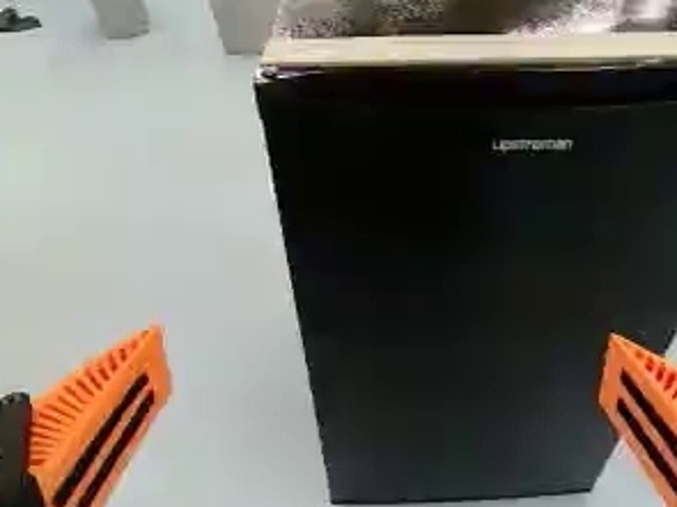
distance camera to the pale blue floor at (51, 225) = 5 ft
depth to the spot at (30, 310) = 5 ft
